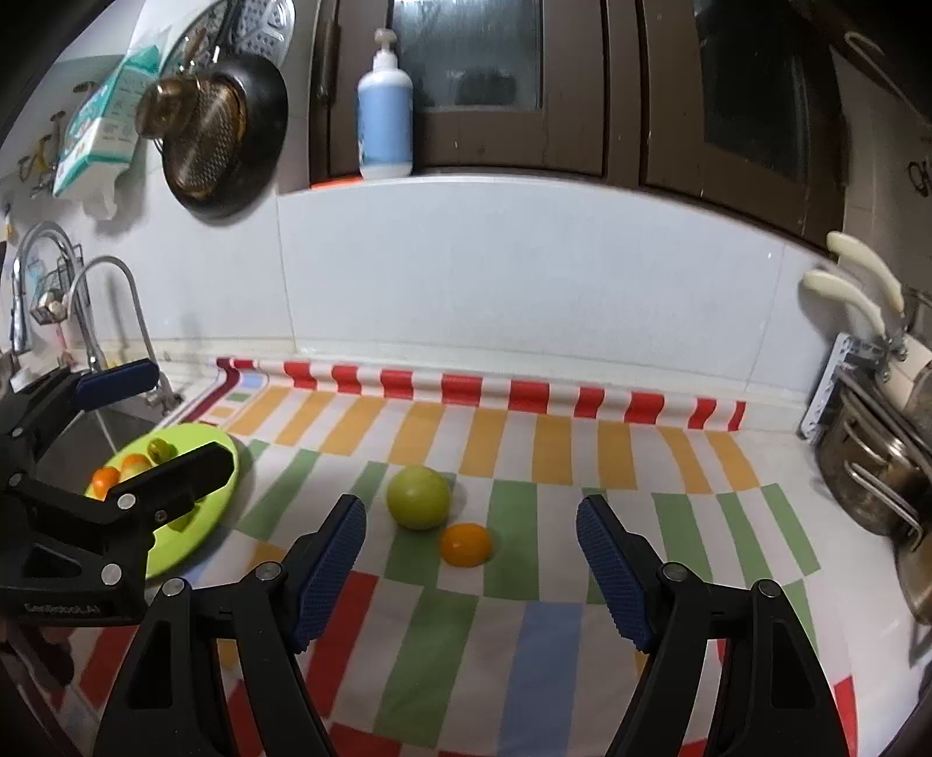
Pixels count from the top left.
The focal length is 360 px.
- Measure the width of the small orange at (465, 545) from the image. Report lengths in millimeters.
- Approximately 37 millimeters
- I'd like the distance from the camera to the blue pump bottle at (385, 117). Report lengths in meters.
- Approximately 0.276 meters
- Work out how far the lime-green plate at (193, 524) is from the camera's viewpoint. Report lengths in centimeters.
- Approximately 22.3 centimeters
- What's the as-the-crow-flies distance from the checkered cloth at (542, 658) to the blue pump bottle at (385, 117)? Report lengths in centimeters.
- Approximately 47.9 centimeters
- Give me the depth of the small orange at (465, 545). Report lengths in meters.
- Approximately 0.226 meters
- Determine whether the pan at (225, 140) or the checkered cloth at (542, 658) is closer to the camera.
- The checkered cloth
